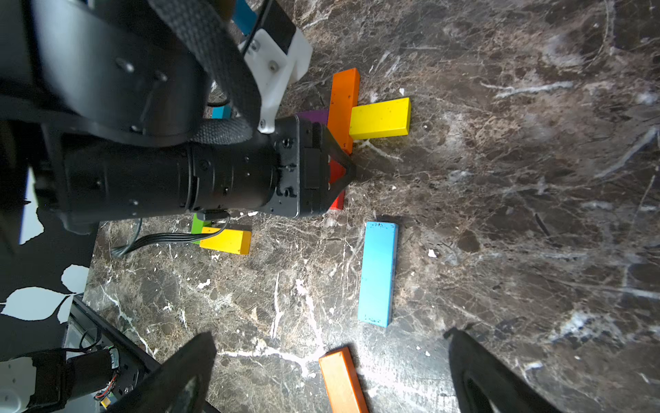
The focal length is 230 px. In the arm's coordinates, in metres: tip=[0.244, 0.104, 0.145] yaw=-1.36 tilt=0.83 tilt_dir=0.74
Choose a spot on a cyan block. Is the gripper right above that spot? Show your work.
Cyan block: at (379, 257)
Spot straight below the gripper: (400, 303)
Offset right in the image ≈ -0.013 m
Offset up in the image ≈ 0.039 m
Image right, in the arm's axes = (cos(yaw), sin(yaw)) = (cos(-1.36), sin(-1.36)) = (0.209, -0.978)
Image up, in the arm's axes = (-sin(yaw), cos(yaw)) = (0.978, 0.209)
Move = offset right × image right + offset up × image up = -0.013 × (0.209, -0.978) + 0.039 × (0.978, 0.209) = (0.035, 0.021) m
Target = tip + move = (0.244, 0.104) + (0.035, 0.021) = (0.279, 0.125) m
Distance to move = √(0.035² + 0.021²) = 0.041 m
Lined up (within 0.02 m)? 0.041 ≥ 0.02, so no
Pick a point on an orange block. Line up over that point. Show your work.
Orange block: at (338, 369)
Spot straight below the gripper: (400, 303)
Offset right in the image ≈ -0.058 m
Offset up in the image ≈ -0.057 m
Image right, in the arm's axes = (cos(yaw), sin(yaw)) = (cos(-1.36), sin(-1.36)) = (0.209, -0.978)
Image up, in the arm's axes = (-sin(yaw), cos(yaw)) = (0.978, 0.209)
Move = offset right × image right + offset up × image up = -0.058 × (0.209, -0.978) + (-0.057) × (0.978, 0.209) = (-0.068, 0.045) m
Target = tip + move = (0.244, 0.104) + (-0.068, 0.045) = (0.176, 0.149) m
Distance to move = √((-0.068)² + 0.045²) = 0.082 m
Lined up to begin with (within 0.02 m)? 0.082 ≥ 0.02, so no
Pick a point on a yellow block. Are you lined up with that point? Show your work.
Yellow block: at (381, 119)
Spot straight below the gripper: (400, 303)
Offset right in the image ≈ -0.003 m
Offset up in the image ≈ 0.166 m
Image right, in the arm's axes = (cos(yaw), sin(yaw)) = (cos(-1.36), sin(-1.36)) = (0.209, -0.978)
Image up, in the arm's axes = (-sin(yaw), cos(yaw)) = (0.978, 0.209)
Move = offset right × image right + offset up × image up = -0.003 × (0.209, -0.978) + 0.166 × (0.978, 0.209) = (0.162, 0.038) m
Target = tip + move = (0.244, 0.104) + (0.162, 0.038) = (0.406, 0.142) m
Distance to move = √(0.162² + 0.038²) = 0.166 m
Lined up (within 0.02 m)? 0.166 ≥ 0.02, so no
